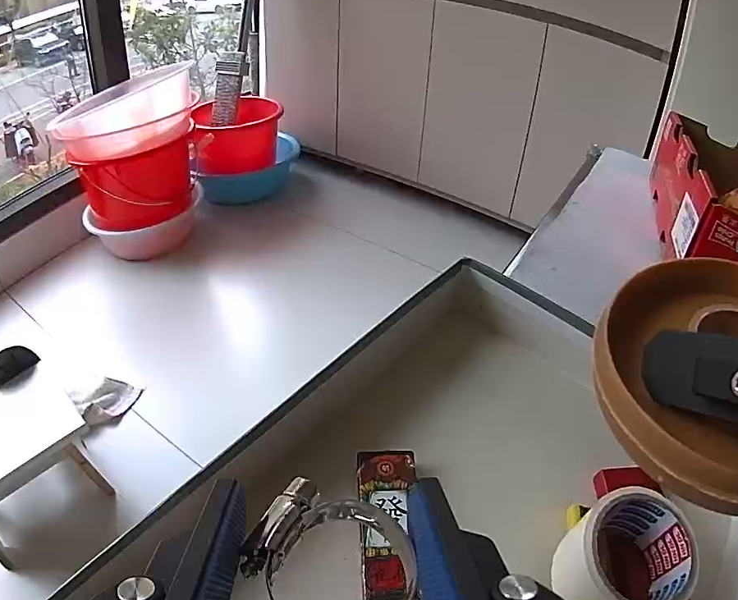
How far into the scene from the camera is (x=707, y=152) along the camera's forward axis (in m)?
0.442

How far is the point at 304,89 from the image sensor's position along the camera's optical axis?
1479 mm

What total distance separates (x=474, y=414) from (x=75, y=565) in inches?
28.49

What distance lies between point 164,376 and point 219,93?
850 millimetres

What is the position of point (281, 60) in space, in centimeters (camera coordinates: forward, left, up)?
(145.4, 25.6, 76.5)

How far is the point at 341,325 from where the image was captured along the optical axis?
1072 mm

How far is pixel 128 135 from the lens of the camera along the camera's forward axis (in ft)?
3.243

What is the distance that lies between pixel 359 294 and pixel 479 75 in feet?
2.057

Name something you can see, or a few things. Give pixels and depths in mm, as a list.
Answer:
- tray (511, 332): 274 mm

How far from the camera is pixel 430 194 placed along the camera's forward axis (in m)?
1.520

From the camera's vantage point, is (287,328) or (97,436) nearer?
(97,436)

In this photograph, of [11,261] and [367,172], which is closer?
[11,261]

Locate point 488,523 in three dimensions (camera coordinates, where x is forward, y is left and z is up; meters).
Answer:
(0.189, -0.051, -0.090)

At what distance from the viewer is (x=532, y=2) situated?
38.28 inches

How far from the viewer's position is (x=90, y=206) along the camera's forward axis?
113.0cm

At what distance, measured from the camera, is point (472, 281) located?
0.275m

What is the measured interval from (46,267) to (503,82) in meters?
1.281

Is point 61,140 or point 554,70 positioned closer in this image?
point 61,140
